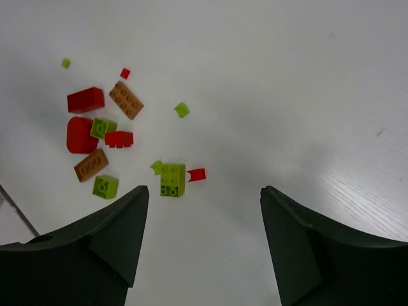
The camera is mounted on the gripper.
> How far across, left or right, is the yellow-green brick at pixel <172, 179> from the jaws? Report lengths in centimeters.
It's 4.8 centimeters to the left.
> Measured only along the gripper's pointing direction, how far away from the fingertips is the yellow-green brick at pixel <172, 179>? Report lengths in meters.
Around 0.130 meters forward.
